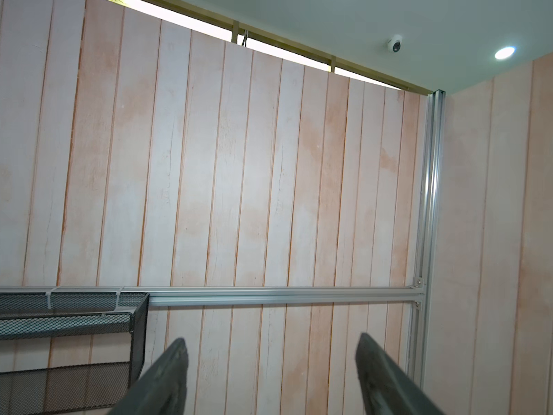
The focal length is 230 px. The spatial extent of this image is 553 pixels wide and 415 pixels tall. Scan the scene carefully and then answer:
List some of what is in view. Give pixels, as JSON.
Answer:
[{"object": "black mesh basket", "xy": [47, 323]}]

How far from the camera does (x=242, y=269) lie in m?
0.550

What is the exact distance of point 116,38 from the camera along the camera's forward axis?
1.602 ft

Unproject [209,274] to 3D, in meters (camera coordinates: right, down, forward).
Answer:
(-0.155, 0.144, 0.526)

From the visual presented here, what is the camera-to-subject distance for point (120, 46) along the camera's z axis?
48.9cm

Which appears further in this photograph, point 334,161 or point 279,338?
point 334,161

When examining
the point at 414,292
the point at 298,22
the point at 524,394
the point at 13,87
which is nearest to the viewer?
the point at 13,87

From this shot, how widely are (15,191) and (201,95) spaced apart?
0.396 meters

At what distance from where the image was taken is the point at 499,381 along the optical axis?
0.524m

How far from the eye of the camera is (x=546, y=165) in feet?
1.647

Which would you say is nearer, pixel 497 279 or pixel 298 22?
pixel 497 279

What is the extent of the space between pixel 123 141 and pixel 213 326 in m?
0.426

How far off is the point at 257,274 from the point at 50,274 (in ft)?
1.341

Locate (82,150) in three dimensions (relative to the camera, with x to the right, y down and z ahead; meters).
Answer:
(-0.390, -0.106, 0.461)

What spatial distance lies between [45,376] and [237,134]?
595 millimetres

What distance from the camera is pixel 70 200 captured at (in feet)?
1.478

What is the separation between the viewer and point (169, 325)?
49.8cm

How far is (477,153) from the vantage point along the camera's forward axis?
0.623m
